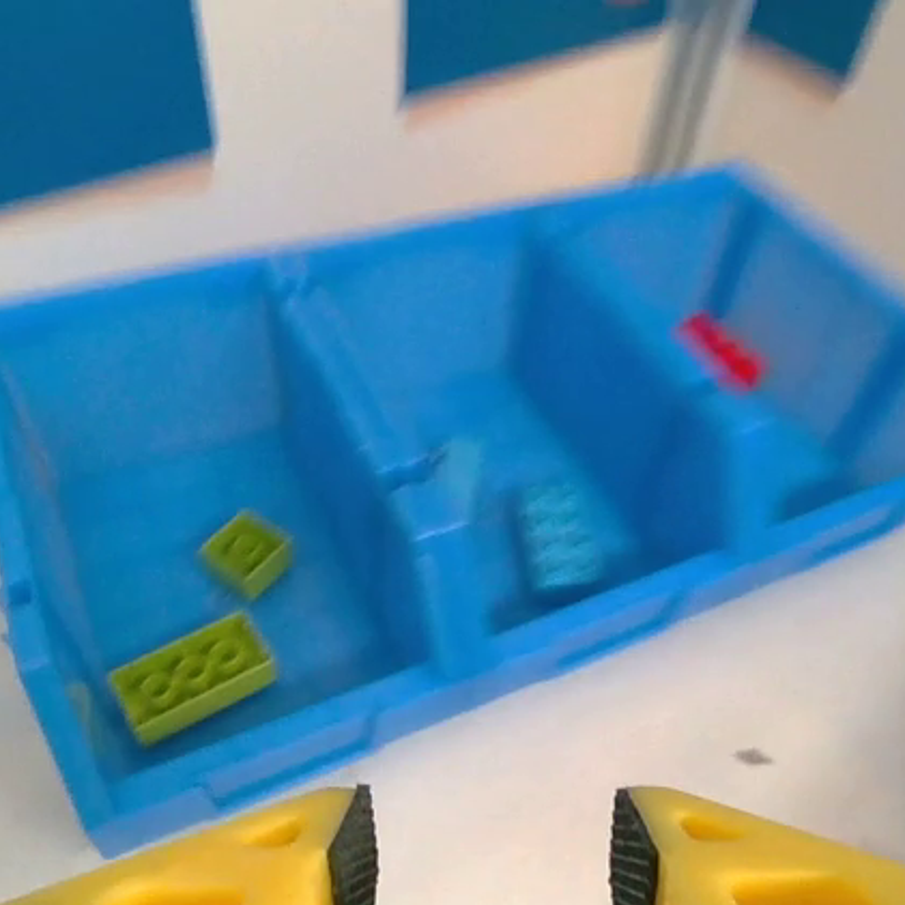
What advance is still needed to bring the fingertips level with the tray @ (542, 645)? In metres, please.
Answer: 0.231
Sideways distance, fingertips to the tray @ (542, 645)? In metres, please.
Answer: 0.024 right
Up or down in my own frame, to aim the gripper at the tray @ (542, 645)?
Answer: down
